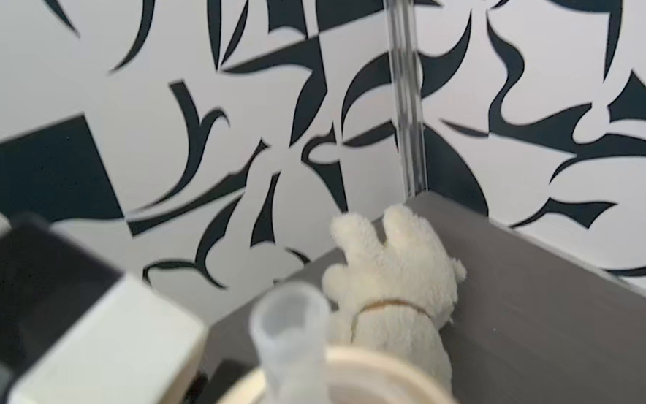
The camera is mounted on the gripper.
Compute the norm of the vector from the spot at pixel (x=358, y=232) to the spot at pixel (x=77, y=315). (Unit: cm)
Roughly 48.8 cm.
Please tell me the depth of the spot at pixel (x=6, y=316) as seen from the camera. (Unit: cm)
Looks like 8.9 cm.
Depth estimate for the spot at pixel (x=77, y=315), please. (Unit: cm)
Approximately 9.4 cm.
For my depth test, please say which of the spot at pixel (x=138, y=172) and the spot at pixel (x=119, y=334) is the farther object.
The spot at pixel (x=138, y=172) is further away.
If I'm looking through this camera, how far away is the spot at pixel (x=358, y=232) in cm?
It's about 57.4 cm away.
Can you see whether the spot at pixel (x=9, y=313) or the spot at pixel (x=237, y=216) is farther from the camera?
The spot at pixel (x=237, y=216) sits farther back.
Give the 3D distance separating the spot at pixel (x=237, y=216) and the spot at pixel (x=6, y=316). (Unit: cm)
My estimate is 64.0 cm.
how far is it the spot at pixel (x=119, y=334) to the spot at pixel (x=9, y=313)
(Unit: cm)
My estimate is 1.8 cm.
